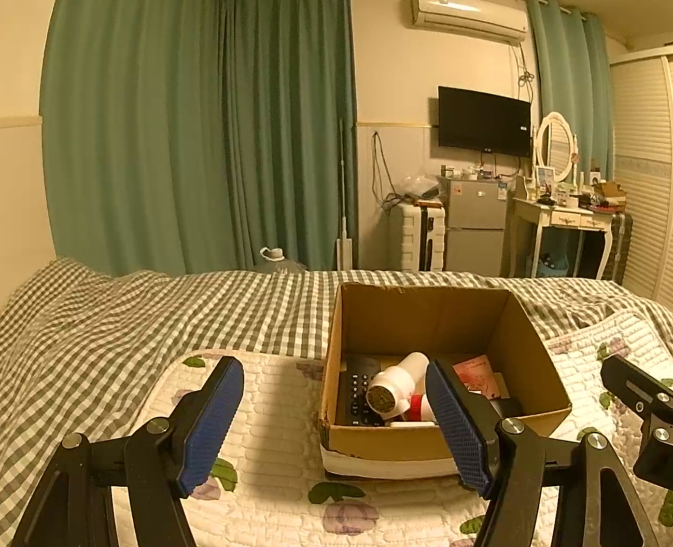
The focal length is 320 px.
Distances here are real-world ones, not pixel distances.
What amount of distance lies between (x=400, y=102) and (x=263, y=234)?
140.0 centimetres

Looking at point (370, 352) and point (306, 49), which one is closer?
point (370, 352)

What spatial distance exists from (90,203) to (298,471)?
1136 millimetres

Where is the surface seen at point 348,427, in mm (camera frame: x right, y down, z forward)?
(9, 107, 204)

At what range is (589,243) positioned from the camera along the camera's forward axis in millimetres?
1951

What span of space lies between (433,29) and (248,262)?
230.3cm

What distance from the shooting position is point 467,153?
2.03 meters

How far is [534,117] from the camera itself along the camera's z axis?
1882 millimetres

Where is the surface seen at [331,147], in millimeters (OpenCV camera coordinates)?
(-33, -895, 2141)

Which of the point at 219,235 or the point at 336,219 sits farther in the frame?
the point at 336,219

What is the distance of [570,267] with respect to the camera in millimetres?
2112

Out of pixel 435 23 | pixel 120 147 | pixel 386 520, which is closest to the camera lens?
pixel 386 520

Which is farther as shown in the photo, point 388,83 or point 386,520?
point 388,83

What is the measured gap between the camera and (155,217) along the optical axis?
1.28m

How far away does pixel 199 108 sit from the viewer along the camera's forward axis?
64.29 inches

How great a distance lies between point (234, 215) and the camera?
226.0 cm

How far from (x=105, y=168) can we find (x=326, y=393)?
3.984 ft

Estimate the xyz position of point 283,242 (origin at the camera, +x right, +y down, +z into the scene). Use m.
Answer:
(-0.397, -0.233, 2.381)

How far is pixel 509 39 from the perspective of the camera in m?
1.68

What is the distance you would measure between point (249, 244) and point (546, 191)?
7.286ft

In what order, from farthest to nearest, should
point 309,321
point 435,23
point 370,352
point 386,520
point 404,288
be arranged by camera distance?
1. point 435,23
2. point 309,321
3. point 370,352
4. point 404,288
5. point 386,520

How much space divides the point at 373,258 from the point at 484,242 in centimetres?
82.4

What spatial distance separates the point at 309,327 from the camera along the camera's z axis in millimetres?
461
